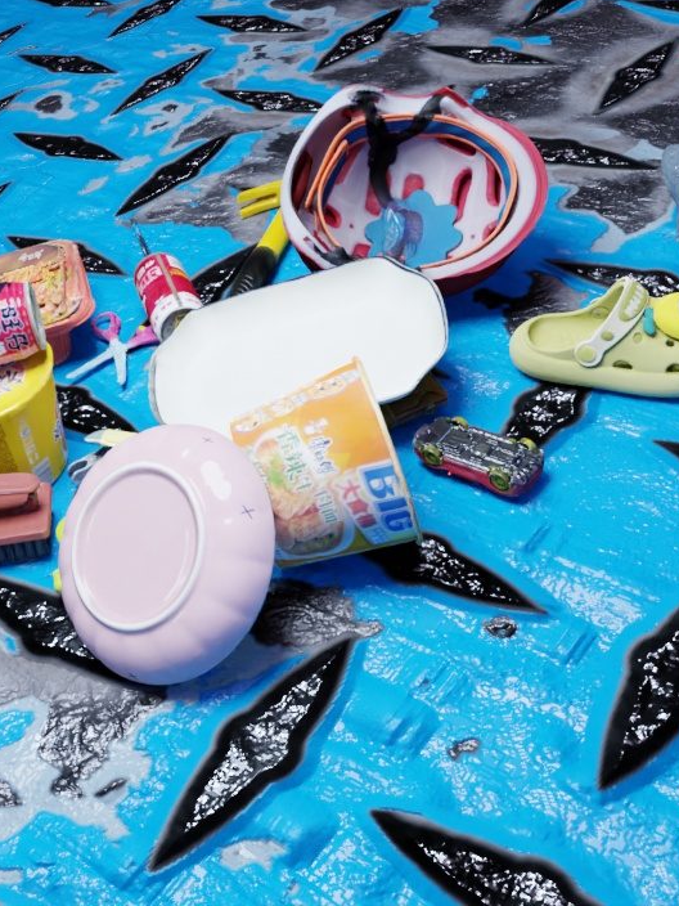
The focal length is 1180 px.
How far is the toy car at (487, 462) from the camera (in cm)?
94.7
